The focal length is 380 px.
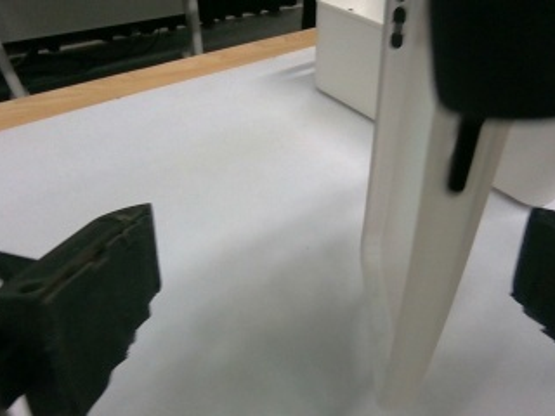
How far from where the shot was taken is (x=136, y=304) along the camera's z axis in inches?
3.20

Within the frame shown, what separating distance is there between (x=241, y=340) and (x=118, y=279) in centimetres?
14.8

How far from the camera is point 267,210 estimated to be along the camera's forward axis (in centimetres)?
28.5

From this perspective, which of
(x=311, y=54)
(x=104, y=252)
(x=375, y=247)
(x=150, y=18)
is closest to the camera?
(x=104, y=252)

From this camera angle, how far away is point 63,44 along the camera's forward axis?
6.431 ft

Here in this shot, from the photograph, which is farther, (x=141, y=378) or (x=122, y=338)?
(x=141, y=378)

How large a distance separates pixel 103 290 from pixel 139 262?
0.48 inches

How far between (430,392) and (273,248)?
5.00 inches

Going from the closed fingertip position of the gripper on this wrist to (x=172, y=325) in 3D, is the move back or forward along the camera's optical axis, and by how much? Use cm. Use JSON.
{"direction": "forward", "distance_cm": 10.4}

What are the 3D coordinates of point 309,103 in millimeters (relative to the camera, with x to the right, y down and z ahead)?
(35, -113, 403)

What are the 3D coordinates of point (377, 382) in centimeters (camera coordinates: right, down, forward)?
(5.3, 9.2, 19.4)

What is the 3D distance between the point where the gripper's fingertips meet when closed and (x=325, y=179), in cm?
20.4

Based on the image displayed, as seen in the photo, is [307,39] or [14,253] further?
[307,39]

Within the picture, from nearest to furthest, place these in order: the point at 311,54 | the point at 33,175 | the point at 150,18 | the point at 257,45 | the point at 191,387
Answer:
the point at 191,387 → the point at 33,175 → the point at 311,54 → the point at 257,45 → the point at 150,18

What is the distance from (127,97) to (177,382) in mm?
308

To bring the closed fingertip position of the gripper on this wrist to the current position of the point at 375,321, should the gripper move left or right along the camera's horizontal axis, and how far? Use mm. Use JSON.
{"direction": "right", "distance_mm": 41}

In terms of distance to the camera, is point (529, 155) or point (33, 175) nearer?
point (529, 155)

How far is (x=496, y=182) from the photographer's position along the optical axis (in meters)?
0.30

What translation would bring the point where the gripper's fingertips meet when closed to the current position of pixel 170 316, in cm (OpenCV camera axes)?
(-7.8, 5.5, 10.8)

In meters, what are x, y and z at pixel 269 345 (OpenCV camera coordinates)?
(-0.004, 0.076, 0.208)

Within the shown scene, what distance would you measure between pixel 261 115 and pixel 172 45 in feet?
6.25

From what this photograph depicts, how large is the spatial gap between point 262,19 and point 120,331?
261.1 centimetres

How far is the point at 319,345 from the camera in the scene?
209 mm

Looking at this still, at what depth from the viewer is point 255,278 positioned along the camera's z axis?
0.24m

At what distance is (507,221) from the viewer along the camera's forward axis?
28.2 cm

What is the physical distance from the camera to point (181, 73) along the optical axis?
1.592 feet

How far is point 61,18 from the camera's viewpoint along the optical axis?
4.782 ft
